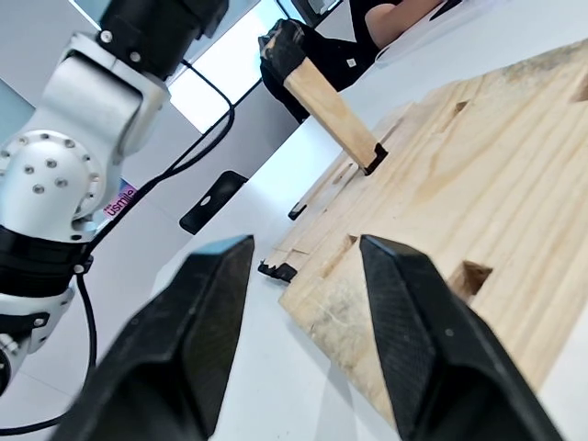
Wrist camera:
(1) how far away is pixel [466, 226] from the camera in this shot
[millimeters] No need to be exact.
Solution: About 132 millimetres.
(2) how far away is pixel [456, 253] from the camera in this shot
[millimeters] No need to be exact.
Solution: About 126 millimetres.
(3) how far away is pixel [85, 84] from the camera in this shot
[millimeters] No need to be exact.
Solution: About 174 millimetres.
